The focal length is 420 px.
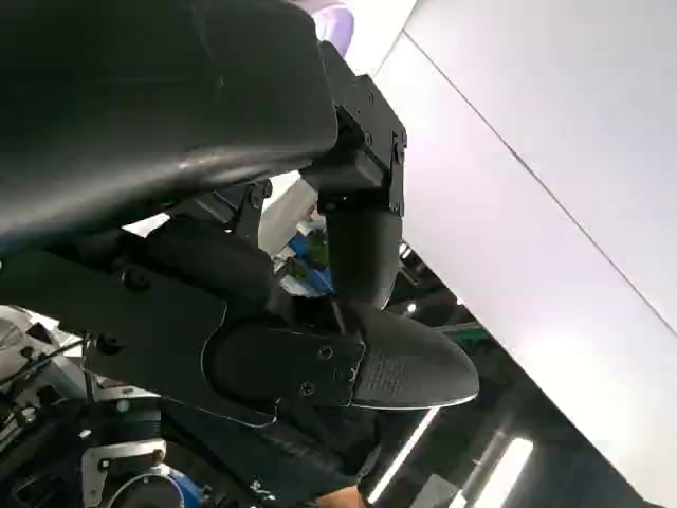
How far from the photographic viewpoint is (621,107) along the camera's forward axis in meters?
0.450

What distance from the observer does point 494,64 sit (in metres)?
0.506

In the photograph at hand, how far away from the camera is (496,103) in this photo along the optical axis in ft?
1.770

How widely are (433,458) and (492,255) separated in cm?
280.7

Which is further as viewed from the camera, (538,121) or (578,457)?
(578,457)

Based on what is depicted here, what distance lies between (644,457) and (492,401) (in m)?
2.278

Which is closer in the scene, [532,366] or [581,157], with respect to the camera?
[581,157]

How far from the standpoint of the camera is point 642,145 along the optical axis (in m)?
0.461

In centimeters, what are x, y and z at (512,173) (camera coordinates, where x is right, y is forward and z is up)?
(24.2, 59.7, 11.9)

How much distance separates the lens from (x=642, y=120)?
1.461 ft

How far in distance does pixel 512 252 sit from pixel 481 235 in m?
0.058

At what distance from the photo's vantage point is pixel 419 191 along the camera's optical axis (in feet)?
2.455

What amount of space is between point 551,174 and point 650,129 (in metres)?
0.126

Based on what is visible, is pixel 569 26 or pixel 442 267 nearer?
pixel 569 26

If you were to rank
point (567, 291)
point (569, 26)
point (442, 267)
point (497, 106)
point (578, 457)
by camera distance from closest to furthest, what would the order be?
point (569, 26), point (497, 106), point (567, 291), point (442, 267), point (578, 457)

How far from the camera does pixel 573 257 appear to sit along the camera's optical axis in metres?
0.626

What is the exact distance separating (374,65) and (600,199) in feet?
1.177

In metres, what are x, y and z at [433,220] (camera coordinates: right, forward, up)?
(0.166, 0.779, 0.065)

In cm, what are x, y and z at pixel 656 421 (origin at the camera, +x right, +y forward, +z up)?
(57.1, 75.3, -30.5)

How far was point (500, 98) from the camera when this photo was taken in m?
0.532

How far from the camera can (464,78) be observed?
0.545 m

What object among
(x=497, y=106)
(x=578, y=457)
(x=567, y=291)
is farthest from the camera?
(x=578, y=457)

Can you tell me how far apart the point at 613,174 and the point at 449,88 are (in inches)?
9.27
